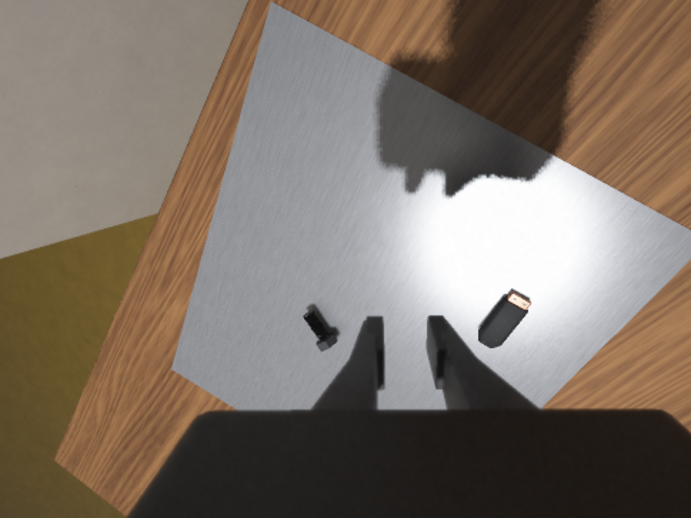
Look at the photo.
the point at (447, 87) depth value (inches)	8.6
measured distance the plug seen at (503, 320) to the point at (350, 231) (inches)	4.8
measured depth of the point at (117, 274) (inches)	51.5
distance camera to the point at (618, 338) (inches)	9.0
